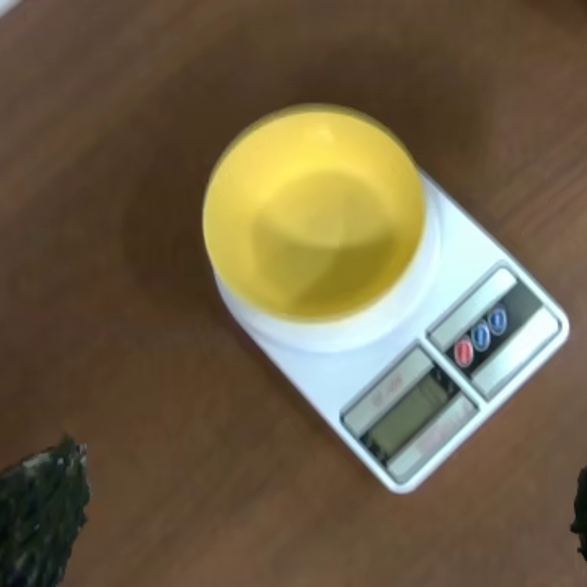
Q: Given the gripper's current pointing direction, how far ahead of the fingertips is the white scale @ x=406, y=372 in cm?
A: 20.0
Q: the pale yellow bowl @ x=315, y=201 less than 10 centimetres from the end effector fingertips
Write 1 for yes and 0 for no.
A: 0
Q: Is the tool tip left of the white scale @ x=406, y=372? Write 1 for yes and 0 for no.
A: 1
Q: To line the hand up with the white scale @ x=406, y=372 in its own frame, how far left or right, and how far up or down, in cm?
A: right: 4.1 and down: 11.3
